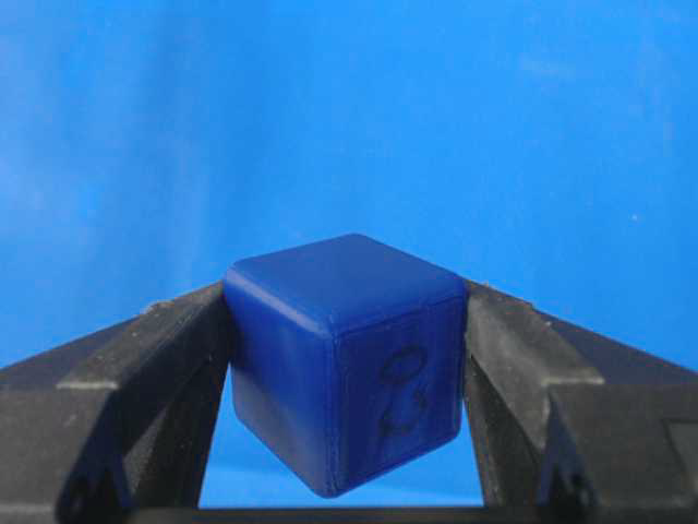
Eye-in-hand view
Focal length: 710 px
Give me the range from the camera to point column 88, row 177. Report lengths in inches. 13.3 inches
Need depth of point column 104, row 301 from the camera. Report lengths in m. 0.319 metres
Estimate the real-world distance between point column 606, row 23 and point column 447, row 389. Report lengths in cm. 31.1 centimetres
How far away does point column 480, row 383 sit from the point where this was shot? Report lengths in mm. 138 millimetres
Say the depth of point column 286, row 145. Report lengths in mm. 348 millimetres
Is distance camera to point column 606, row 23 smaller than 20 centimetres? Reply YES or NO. NO
